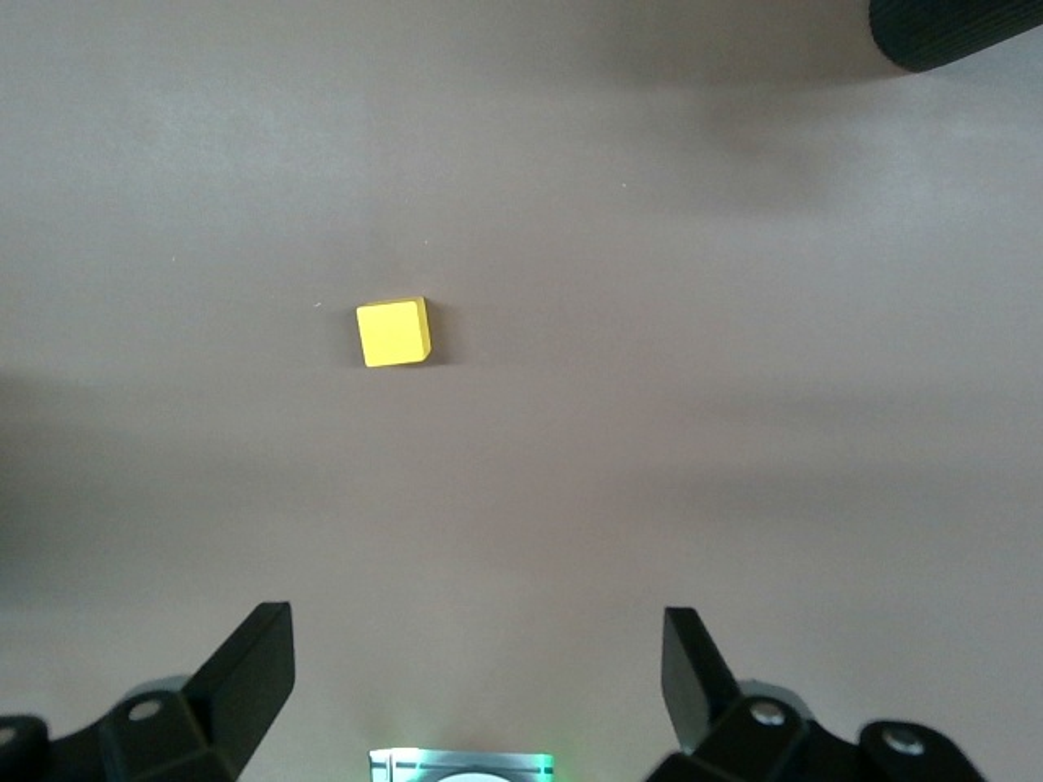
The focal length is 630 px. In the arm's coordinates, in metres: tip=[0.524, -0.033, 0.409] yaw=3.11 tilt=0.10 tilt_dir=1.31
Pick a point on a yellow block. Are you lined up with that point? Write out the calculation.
Yellow block: at (393, 326)
Spot straight below the gripper: (519, 362)
Error right in the picture: about -0.101 m
Error up in the picture: about 0.038 m
Picture right, in the arm's axes = (cos(yaw), sin(yaw)) = (cos(3.11), sin(3.11)) = (-1.000, 0.032)
Picture up, in the arm's axes = (-sin(yaw), cos(yaw)) = (-0.032, -1.000)
Move = error right * picture right + error up * picture up = -0.101 * (-1.000, 0.032) + 0.038 * (-0.032, -1.000) = (0.100, -0.041) m
Target = tip + move = (0.524, -0.033) + (0.100, -0.041) = (0.624, -0.074) m
Distance to move = sqrt(0.100^2 + (-0.041)^2) = 0.108 m
Lined up (within 0.02 m)? 0.108 >= 0.02, so no
